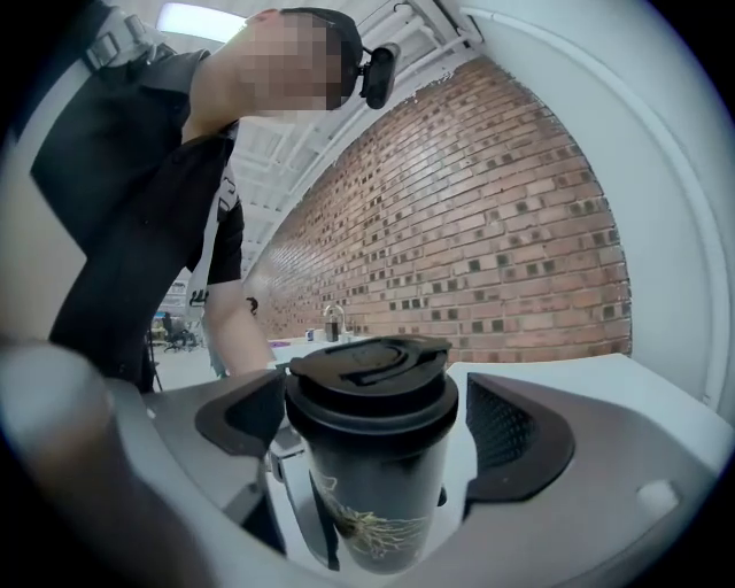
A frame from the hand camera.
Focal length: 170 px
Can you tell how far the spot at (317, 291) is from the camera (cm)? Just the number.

148.7

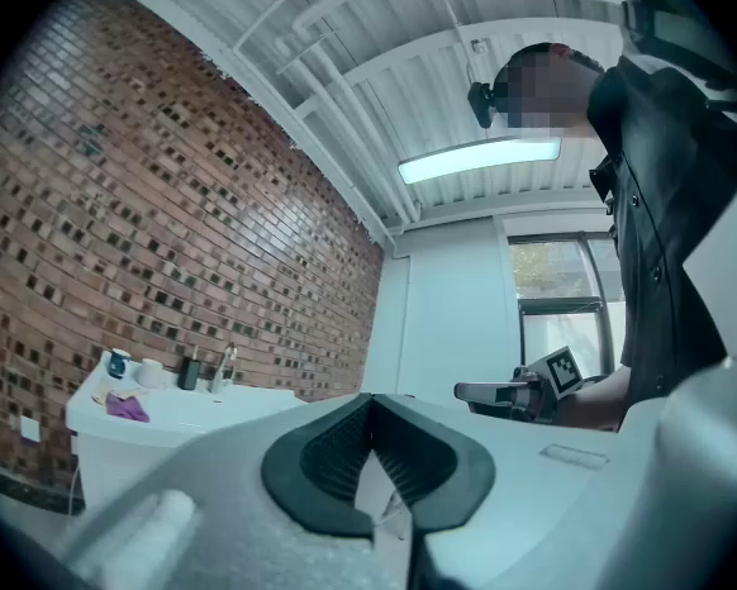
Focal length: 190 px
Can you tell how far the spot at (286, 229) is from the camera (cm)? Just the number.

115.4

